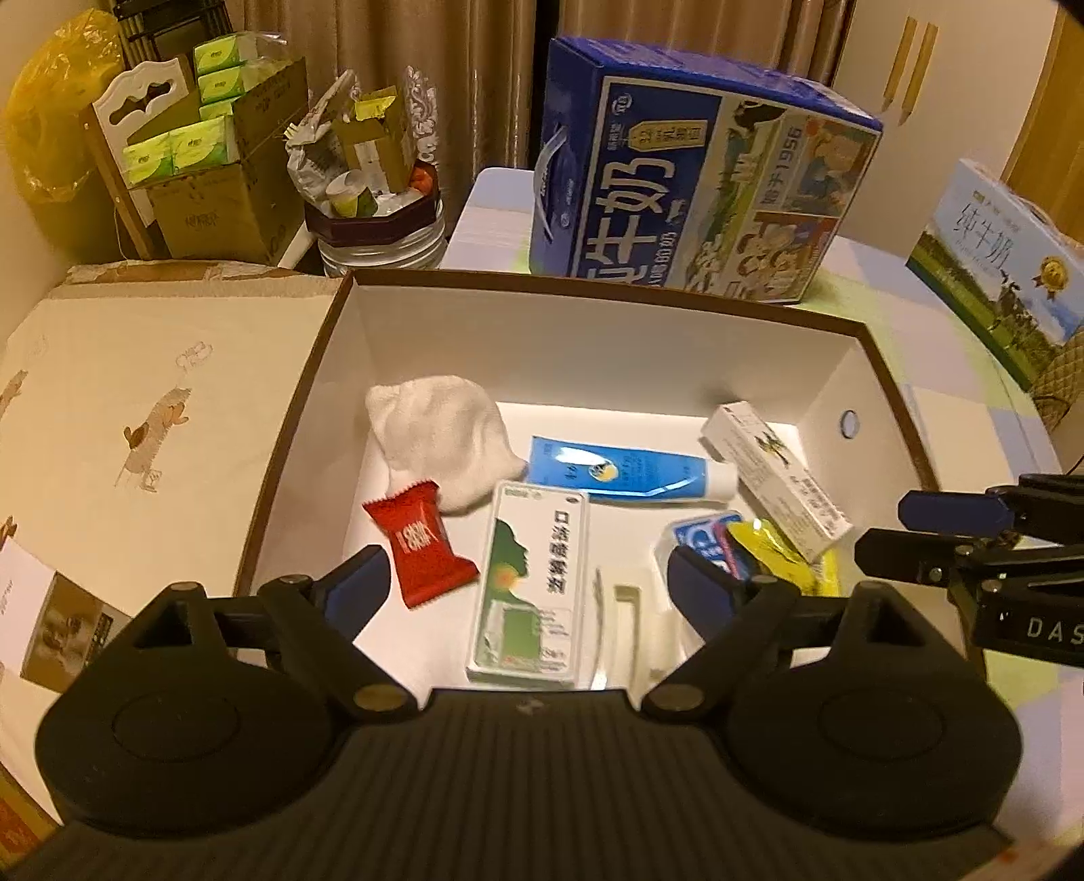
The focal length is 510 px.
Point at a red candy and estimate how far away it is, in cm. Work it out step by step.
Pixel: (427, 567)
Endpoints: (401, 493), (444, 592)
Apparent size = √((444 - 401)² + (592 - 493)²) = 108 px
Actual size ≈ 6.3 cm
Distance = focal length × actual size / apparent size = 510 × 6.3 / 108 = 29.8 cm
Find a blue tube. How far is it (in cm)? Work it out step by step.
Pixel: (611, 472)
Endpoints: (529, 463), (736, 488)
Apparent size = √((736 - 529)² + (488 - 463)²) = 209 px
Actual size ≈ 14.0 cm
Distance = focal length × actual size / apparent size = 510 × 14.0 / 209 = 34.2 cm
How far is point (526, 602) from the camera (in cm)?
25.5
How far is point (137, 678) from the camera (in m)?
0.050
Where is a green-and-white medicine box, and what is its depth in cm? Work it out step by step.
Pixel: (528, 622)
Endpoints: (482, 579), (584, 594)
Apparent size = √((584 - 482)² + (594 - 579)²) = 103 px
Actual size ≈ 5.5 cm
Distance = focal length × actual size / apparent size = 510 × 5.5 / 103 = 27.2 cm
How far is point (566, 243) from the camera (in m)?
0.360
